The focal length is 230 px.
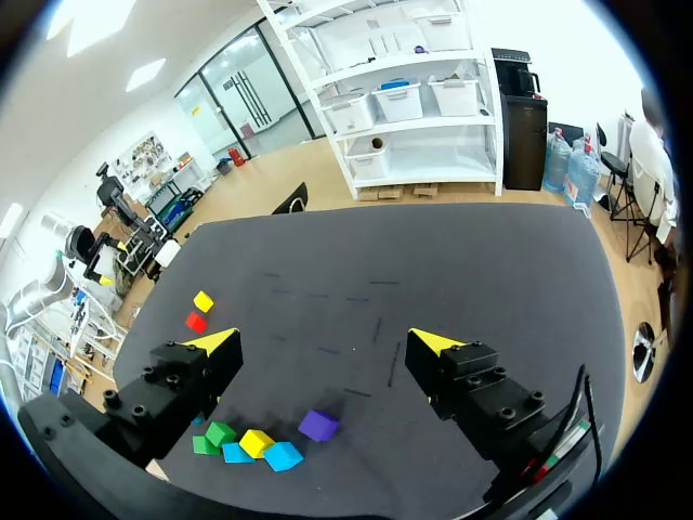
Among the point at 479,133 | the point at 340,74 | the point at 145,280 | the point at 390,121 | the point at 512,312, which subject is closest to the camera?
the point at 512,312

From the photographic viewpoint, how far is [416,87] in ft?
3.198

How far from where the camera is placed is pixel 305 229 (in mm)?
491

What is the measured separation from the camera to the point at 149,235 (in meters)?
2.052

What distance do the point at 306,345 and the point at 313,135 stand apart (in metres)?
3.719

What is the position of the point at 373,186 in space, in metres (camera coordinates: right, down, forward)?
(0.345, -0.533, 1.807)

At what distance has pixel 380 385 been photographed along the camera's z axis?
230 mm

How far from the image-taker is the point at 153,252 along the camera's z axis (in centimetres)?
214.0

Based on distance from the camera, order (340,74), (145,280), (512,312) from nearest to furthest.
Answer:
(512,312) < (340,74) < (145,280)

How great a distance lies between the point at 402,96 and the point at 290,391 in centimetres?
141.9

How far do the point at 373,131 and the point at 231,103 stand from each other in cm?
362.2

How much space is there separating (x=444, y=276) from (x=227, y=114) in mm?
4822

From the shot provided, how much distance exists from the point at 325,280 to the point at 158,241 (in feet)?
9.018

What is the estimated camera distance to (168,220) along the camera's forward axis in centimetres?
343.0

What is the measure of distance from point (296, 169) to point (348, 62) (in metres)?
1.574

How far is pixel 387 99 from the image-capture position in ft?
3.592

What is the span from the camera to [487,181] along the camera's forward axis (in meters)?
1.254

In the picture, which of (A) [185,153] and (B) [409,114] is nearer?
(B) [409,114]

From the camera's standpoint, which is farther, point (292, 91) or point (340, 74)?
point (292, 91)

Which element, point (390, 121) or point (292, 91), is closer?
point (390, 121)

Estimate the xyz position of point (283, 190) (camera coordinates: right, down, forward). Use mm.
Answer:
(-535, -692, 2469)

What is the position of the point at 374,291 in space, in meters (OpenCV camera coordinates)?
(0.062, 0.058, 0.324)

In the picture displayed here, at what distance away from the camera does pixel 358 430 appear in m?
0.199
